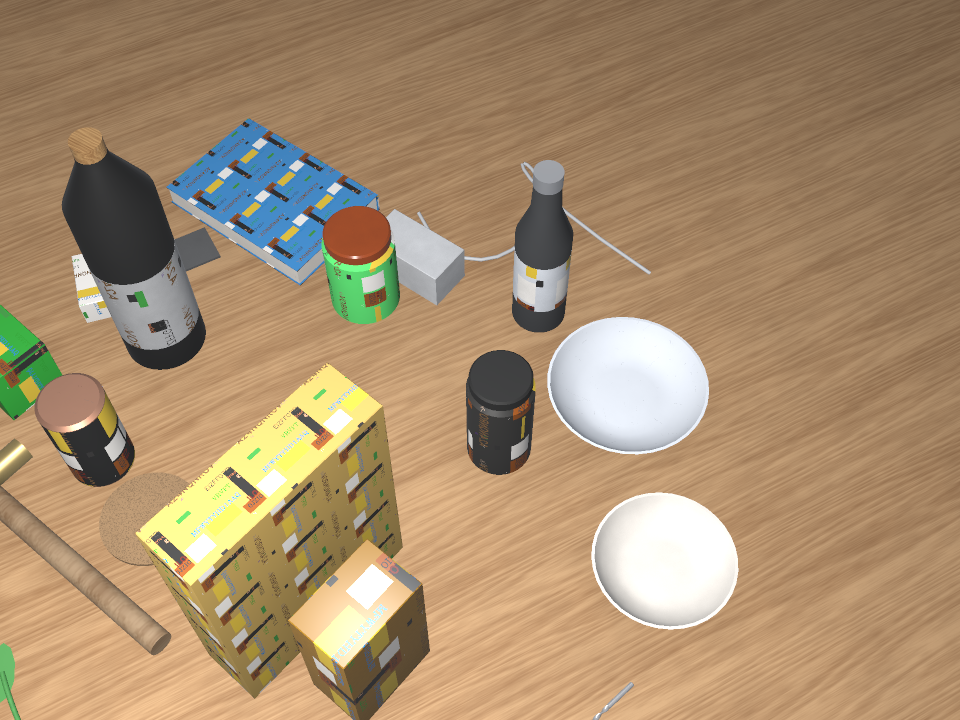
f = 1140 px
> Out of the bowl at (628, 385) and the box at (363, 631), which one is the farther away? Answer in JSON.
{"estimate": "bowl"}
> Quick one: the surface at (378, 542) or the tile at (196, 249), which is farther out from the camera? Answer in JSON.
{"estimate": "tile at (196, 249)"}
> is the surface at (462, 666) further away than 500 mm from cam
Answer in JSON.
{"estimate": true}
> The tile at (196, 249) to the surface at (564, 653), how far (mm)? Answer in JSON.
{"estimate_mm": 633}
